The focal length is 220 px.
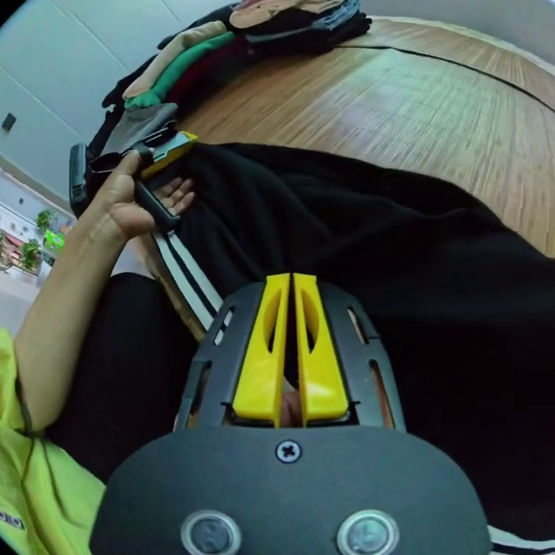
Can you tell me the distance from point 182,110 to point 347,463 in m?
0.968

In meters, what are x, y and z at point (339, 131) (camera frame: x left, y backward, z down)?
(-0.100, -0.308, -0.246)

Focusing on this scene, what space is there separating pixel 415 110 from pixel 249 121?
1.147ft

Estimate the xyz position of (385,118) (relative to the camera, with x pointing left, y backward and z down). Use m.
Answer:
(-0.179, -0.286, -0.277)

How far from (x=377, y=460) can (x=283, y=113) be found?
534 millimetres

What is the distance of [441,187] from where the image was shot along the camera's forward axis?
18.4 cm

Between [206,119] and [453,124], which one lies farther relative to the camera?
[206,119]

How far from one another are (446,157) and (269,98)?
0.455m

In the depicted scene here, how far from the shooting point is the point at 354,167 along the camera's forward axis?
0.239 meters

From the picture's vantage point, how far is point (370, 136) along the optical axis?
0.918ft

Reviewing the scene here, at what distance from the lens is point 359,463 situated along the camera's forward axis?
1.49 inches

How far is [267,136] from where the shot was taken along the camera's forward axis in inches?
14.72

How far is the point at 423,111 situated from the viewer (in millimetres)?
264

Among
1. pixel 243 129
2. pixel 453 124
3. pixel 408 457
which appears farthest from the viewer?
pixel 243 129

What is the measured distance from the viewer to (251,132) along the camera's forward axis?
0.404 m

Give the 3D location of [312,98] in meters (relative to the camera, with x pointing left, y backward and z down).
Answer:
(-0.069, -0.382, -0.394)

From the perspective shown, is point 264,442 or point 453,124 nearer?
point 264,442

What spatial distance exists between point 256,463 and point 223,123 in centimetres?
64.0

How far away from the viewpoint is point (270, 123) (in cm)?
39.3

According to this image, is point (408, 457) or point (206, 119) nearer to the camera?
point (408, 457)

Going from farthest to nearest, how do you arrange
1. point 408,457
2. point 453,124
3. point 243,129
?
1. point 243,129
2. point 453,124
3. point 408,457

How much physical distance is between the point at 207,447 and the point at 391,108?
19.03 inches

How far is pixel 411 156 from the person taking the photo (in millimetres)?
241
